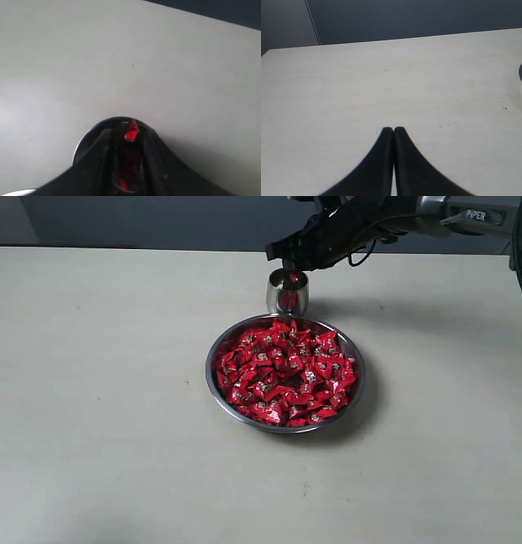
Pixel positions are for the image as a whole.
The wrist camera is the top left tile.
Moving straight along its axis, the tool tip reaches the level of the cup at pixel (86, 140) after 1.9cm.
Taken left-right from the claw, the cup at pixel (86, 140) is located 3.0cm left.
